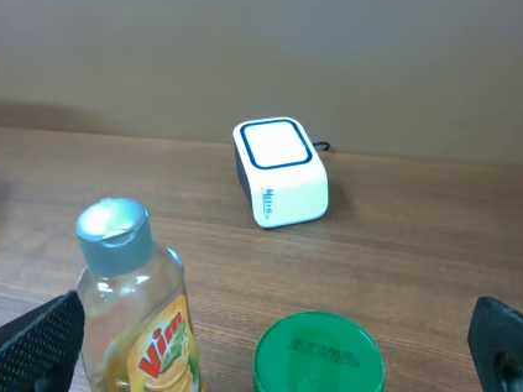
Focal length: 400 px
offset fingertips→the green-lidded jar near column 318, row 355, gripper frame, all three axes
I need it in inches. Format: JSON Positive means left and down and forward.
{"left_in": -0.8, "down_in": 3.9, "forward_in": 2.9}

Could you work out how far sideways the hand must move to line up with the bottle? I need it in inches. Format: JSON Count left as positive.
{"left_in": 2.6}

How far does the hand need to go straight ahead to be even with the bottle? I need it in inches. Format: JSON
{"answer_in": 2.6}

